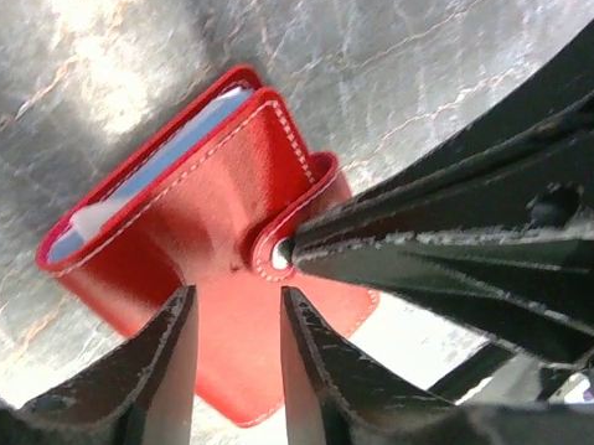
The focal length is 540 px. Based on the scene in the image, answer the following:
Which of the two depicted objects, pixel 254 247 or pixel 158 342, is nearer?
pixel 158 342

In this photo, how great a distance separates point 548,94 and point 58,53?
0.106 m

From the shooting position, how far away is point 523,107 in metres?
0.117

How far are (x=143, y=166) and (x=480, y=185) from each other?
0.083m

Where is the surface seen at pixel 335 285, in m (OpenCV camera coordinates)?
(0.012, 0.021, 0.183)

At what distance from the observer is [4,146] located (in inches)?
4.73

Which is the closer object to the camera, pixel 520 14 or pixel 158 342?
pixel 158 342

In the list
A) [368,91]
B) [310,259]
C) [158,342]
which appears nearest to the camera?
[158,342]

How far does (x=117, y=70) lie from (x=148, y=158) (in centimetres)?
2.4

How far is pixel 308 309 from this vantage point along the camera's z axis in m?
0.126

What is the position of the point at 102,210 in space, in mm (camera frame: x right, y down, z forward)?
(-50, -3, 133)

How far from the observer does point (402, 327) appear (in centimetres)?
25.6

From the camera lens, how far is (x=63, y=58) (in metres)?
0.121

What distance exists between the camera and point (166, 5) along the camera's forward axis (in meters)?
0.130

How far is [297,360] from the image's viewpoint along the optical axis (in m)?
0.100

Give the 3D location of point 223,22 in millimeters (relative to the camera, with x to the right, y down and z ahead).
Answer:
(-20, -53, 141)

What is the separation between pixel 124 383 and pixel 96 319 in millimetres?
82

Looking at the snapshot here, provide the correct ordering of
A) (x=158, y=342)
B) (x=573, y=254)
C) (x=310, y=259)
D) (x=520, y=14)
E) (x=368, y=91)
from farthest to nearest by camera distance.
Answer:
(x=520, y=14), (x=368, y=91), (x=310, y=259), (x=573, y=254), (x=158, y=342)

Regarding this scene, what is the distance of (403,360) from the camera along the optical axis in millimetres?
270

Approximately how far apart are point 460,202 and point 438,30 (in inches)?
3.66

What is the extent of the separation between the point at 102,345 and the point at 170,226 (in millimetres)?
50

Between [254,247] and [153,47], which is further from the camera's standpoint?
[254,247]

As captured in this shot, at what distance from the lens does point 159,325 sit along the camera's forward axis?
0.110 metres
